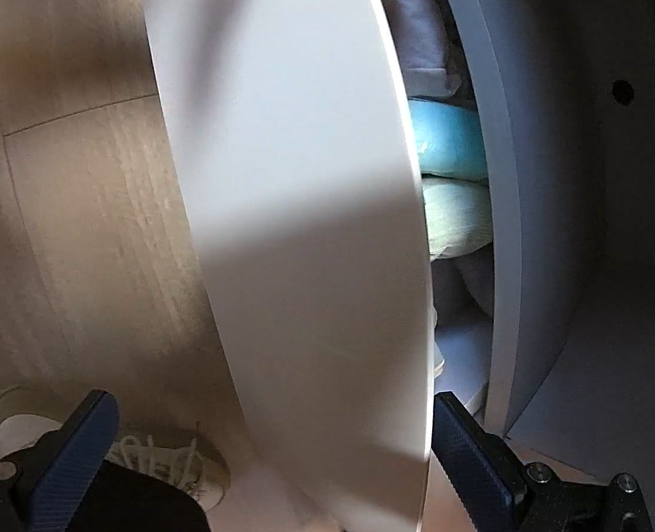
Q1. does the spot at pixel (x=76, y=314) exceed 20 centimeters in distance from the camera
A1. yes

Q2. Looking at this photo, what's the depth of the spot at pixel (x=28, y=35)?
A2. approx. 17.5 centimeters

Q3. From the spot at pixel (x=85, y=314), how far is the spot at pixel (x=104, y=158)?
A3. approx. 12.7 centimeters

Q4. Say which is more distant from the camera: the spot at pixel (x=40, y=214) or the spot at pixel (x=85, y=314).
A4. the spot at pixel (x=85, y=314)

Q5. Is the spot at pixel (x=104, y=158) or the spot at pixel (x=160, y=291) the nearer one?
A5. the spot at pixel (x=104, y=158)

